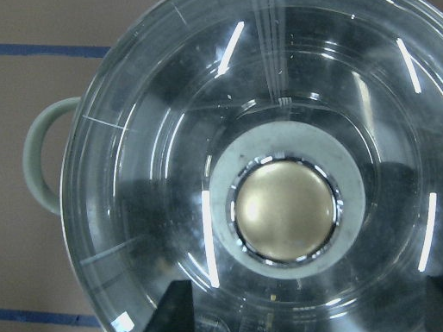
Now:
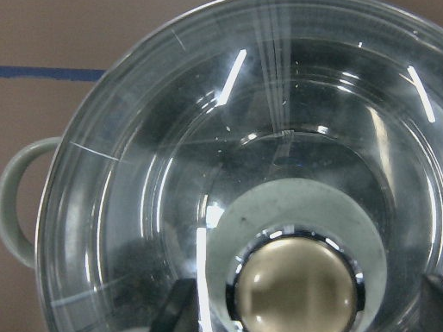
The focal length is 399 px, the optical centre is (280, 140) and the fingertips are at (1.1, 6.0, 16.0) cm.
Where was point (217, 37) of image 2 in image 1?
[215, 8]
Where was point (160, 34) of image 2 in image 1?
[160, 7]
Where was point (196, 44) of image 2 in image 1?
[196, 15]
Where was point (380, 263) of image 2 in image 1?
[359, 192]
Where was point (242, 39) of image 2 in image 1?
[240, 8]
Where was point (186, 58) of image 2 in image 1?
[186, 30]
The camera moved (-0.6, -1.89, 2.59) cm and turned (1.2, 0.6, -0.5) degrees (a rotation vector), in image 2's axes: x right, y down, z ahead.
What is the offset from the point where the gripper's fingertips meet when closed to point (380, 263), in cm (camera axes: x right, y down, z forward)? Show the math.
Match in image 1: (359, 192)
Lens distortion: small
With the camera's turn undone = (359, 192) rotated by (-1.2, -0.6, 0.5) degrees = (354, 201)
Shift in y = 201 − 263 = -62 px
Pixels from centre = 201 − 140 = 61 px
Depth = (focal length × move down − pixels from centre × move ahead) ÷ shift = (399 × (-1.89) − 61 × 2.59) ÷ (-62) = (-754.11 − 157.99) ÷ (-62) = -912.1 ÷ (-62) = 14.7 cm
Right of the camera = (x − centre x) × depth ÷ focal length = (380 − 280) × 14.7 ÷ 399 = 3.7 cm
Down from the camera = (y − centre y) × depth ÷ focal length = (263 − 140) × 14.7 ÷ 399 = 4.5 cm
From the fingertips = (right, down, depth) − fingertips = (3.7, 4.5, 14.7) − (1.1, 6.0, 16.0) = (2.6, -1.5, -1.3) cm
If I closed now, would that point be between the fingertips? maybe
